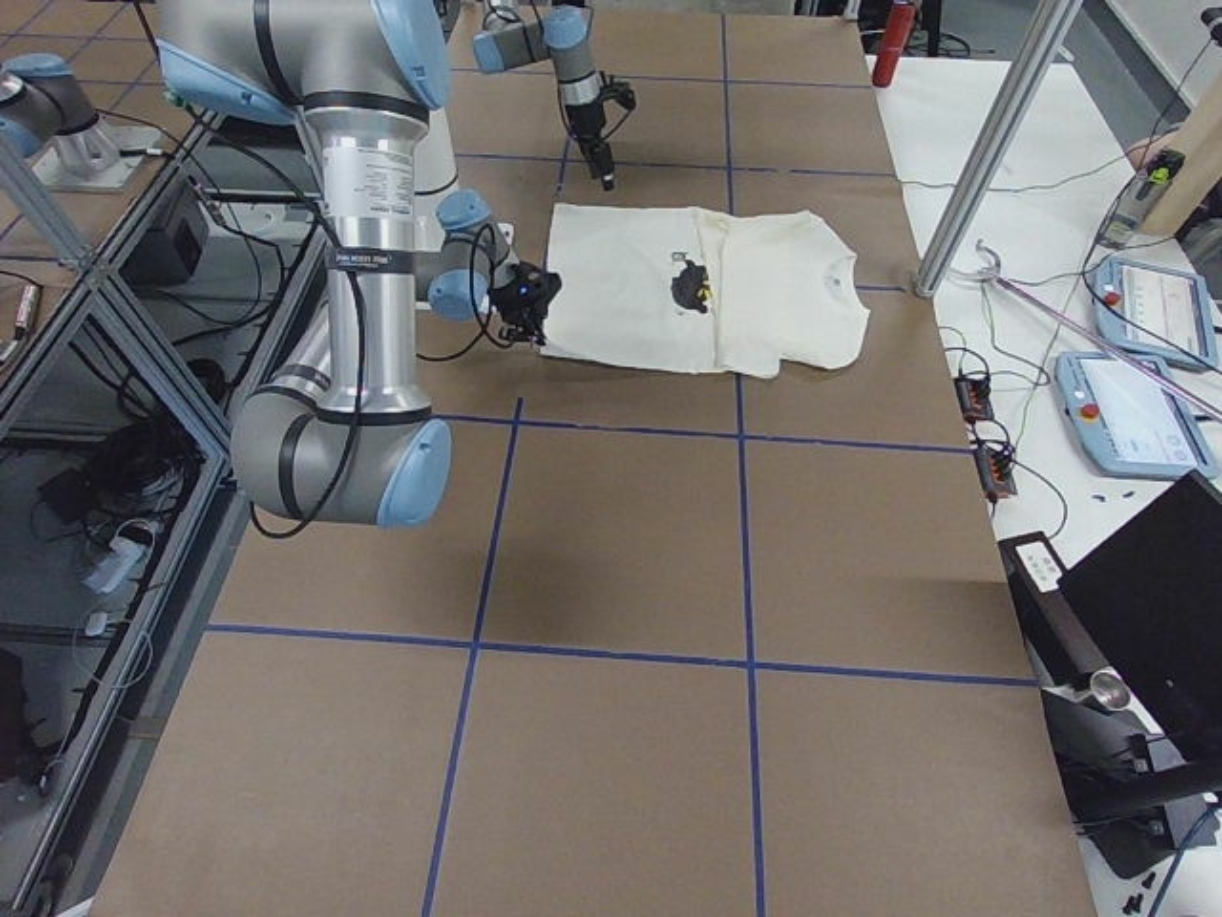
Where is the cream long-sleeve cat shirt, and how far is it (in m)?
(655, 289), 1.450 m
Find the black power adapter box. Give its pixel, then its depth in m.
(1035, 574), 1.129 m
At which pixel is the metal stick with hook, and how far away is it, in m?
(995, 272), 1.635 m
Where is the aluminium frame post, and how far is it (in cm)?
(1024, 85), 107.1 cm
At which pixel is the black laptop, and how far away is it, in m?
(1137, 734), 1.017 m
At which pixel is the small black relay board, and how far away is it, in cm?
(974, 394), 138.1 cm
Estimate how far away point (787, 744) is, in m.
0.949
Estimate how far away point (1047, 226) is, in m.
1.757
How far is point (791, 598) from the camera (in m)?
1.067
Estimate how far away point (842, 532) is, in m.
1.138
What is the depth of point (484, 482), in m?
1.187
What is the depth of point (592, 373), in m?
1.318
